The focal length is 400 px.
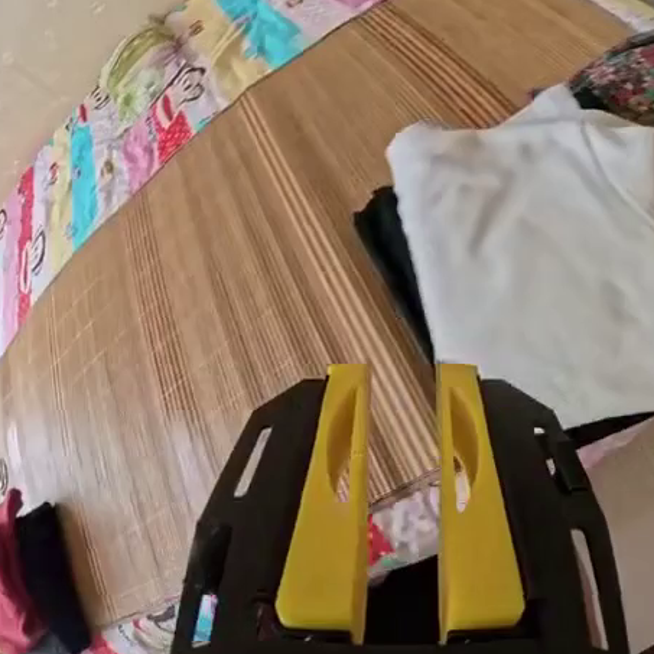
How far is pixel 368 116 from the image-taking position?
0.658m

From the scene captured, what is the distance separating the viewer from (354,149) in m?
0.652

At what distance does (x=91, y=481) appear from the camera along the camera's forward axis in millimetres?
747

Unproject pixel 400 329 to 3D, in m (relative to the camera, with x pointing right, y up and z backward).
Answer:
(0.096, -0.003, -0.526)

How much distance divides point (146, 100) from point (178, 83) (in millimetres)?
129

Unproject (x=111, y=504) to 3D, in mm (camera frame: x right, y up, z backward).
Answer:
(-439, -330, -700)

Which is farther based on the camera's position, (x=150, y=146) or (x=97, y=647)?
(x=150, y=146)

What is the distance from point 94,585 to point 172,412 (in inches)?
17.70

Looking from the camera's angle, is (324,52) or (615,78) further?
(324,52)

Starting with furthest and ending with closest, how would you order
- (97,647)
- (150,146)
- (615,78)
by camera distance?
(150,146) > (97,647) > (615,78)

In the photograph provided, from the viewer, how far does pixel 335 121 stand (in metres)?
0.692

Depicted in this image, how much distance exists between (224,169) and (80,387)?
1.852ft

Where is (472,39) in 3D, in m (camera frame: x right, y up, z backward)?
(0.237, 0.533, -0.608)

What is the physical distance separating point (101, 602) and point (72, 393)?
46.1cm

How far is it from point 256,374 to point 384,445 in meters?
0.233

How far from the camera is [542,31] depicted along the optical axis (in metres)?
0.555

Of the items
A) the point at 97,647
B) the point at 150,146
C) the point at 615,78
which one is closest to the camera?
the point at 615,78

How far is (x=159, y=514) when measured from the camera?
637 mm

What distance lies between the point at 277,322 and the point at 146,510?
0.418m

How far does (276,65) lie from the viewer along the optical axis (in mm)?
840

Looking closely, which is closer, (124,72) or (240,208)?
(240,208)

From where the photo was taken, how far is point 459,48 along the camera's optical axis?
614 millimetres

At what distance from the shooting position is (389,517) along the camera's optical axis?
46.1 centimetres
